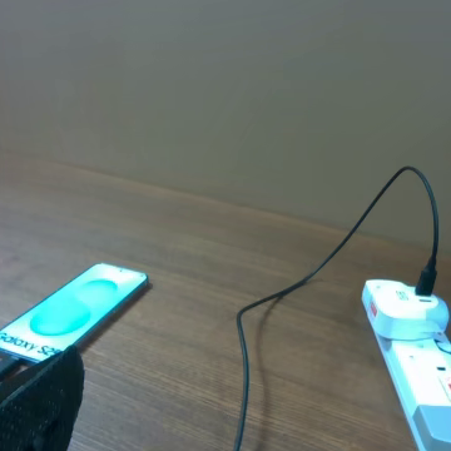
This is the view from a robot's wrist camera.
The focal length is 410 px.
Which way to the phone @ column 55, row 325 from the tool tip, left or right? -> left
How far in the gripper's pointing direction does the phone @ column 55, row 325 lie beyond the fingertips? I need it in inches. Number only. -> 8.4
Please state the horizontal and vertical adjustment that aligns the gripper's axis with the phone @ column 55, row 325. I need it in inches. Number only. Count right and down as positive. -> [-7.8, 6.2]
